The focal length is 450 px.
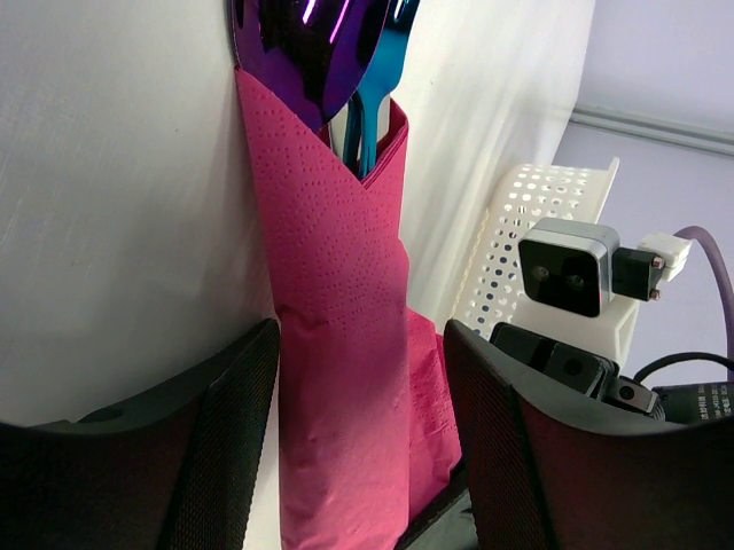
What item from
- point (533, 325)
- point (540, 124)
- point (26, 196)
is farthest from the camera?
point (540, 124)

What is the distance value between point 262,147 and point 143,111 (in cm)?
2.4

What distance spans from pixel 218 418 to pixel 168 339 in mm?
31

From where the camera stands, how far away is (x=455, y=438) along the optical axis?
0.177m

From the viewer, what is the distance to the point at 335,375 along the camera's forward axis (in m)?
0.119

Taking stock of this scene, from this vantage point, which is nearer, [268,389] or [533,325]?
[268,389]

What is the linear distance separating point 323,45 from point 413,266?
0.179m

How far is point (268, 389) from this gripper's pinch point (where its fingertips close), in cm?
3.4

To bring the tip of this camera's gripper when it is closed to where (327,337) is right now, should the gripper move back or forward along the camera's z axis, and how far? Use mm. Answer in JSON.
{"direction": "back", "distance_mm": 34}

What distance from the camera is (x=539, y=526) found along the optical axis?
0.239 feet

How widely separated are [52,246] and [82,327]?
0.060 ft

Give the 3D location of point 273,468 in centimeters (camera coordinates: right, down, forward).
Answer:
(-4.0, 8.1, 19.0)

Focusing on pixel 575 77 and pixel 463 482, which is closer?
pixel 463 482

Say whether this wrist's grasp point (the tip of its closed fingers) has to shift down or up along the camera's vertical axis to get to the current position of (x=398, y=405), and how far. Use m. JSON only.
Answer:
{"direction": "down", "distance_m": 0.021}

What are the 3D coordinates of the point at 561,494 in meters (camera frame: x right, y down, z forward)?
(0.028, 0.031, 0.064)

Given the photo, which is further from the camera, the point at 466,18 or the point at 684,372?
the point at 684,372

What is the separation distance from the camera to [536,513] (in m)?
0.073

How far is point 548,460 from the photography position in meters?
0.068

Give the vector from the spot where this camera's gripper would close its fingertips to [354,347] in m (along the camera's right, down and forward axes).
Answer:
(0.000, 0.001, -0.029)

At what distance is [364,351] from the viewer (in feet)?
0.403

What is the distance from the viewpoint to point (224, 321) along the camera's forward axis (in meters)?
0.127

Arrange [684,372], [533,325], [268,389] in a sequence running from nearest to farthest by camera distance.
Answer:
1. [268,389]
2. [533,325]
3. [684,372]

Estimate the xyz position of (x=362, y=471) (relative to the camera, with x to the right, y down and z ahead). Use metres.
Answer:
(-0.002, 0.057, 0.132)

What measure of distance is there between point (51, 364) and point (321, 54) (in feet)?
0.276

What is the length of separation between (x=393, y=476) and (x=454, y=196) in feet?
0.647

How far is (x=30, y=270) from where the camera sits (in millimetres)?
76

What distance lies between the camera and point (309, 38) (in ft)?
0.313
